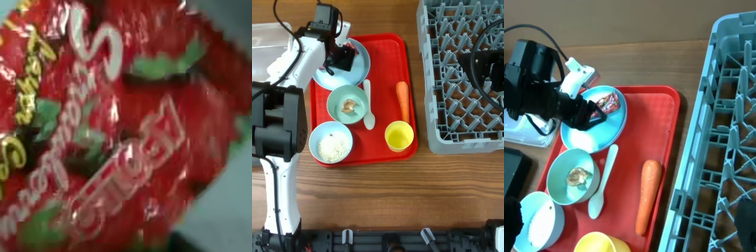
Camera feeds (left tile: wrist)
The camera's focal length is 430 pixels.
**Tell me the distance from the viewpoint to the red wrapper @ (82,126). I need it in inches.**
It's roughly 3.2 in from the lens.

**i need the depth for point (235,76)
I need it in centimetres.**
It's 9.8 cm away.

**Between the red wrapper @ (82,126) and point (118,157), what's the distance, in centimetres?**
About 0.9 cm apart.

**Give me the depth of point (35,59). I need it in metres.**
0.080 m, roughly.

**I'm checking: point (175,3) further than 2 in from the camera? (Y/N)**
Y

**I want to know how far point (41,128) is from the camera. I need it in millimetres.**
80 mm from the camera.

